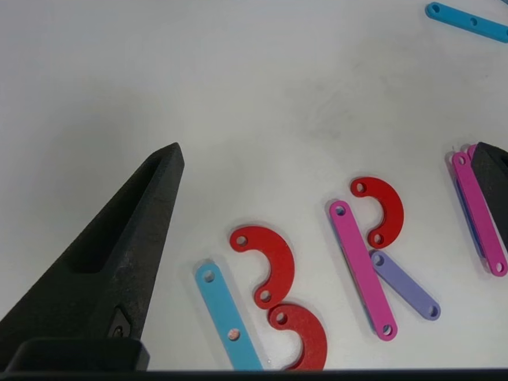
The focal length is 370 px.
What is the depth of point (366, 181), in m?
0.36
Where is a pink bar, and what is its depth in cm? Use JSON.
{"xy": [341, 213], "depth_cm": 34.6}
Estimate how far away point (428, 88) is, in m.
0.41
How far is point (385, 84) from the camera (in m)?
0.39
